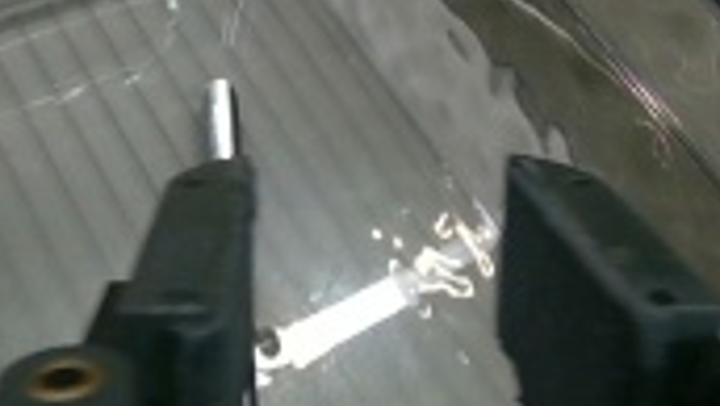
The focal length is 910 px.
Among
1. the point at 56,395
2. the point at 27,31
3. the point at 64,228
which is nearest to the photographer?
the point at 56,395

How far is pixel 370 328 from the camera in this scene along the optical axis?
233 millimetres

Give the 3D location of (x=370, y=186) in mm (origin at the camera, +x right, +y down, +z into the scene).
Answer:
(2, -5, 253)

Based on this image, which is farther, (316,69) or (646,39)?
(316,69)

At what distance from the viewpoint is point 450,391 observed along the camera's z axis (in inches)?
9.10

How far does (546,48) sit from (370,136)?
66 millimetres

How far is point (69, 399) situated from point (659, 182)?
0.516ft

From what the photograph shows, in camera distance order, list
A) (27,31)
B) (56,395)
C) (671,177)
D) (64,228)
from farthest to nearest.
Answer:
(27,31) → (64,228) → (671,177) → (56,395)

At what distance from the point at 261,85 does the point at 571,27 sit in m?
0.096

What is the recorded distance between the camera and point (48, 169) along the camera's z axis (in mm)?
231

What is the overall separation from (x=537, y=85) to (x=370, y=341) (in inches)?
2.97

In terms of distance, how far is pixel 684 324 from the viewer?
0.074m

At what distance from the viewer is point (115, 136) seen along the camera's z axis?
241 mm

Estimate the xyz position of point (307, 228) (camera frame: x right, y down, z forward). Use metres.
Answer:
(-0.014, 0.007, 0.243)

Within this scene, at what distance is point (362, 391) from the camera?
0.739 feet

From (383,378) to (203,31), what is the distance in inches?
4.48

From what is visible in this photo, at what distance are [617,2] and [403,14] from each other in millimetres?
57

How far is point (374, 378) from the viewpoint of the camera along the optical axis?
0.228 m

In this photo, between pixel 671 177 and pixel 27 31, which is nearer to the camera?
pixel 671 177

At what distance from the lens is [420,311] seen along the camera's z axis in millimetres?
239

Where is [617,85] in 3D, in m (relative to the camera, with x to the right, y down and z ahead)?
(0.055, -0.025, 0.197)

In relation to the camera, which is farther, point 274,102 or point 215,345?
point 274,102

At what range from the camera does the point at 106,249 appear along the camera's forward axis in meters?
0.225
